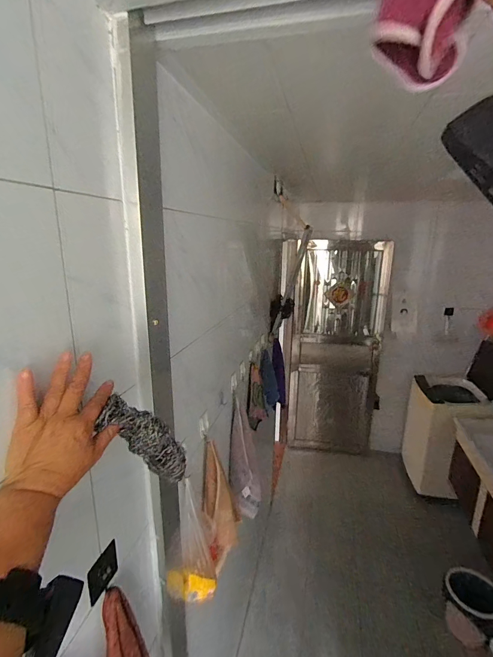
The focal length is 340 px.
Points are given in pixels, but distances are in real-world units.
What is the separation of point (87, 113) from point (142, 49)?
0.482 feet

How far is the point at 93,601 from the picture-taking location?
52.5 centimetres

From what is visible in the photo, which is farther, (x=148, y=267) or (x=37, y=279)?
(x=148, y=267)

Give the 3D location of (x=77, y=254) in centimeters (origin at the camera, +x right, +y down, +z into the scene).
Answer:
(-21.8, -9.5, 43.6)

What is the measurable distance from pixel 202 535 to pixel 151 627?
194mm

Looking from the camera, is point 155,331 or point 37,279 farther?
point 155,331

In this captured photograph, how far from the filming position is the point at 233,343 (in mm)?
1190

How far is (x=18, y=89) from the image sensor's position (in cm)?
33.8

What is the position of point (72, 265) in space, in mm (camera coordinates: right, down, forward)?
(-220, -80, 427)

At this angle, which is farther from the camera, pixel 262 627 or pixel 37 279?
pixel 262 627

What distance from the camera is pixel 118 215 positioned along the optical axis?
510 mm

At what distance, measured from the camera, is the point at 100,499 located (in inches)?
20.73

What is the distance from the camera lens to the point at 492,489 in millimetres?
1909

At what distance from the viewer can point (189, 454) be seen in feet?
2.849

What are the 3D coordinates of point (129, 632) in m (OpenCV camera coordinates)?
(-0.195, 0.507, 0.565)

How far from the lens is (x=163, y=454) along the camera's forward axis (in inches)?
17.46

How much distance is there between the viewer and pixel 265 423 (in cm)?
245.7

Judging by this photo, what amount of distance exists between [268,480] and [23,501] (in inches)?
97.53

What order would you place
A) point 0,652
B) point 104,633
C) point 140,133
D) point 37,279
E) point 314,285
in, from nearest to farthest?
point 0,652 → point 37,279 → point 140,133 → point 104,633 → point 314,285

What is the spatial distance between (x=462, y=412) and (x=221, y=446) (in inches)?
68.19

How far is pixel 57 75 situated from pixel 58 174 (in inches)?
4.20

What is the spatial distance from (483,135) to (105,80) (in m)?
0.473

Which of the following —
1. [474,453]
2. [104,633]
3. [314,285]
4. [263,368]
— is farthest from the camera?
[314,285]
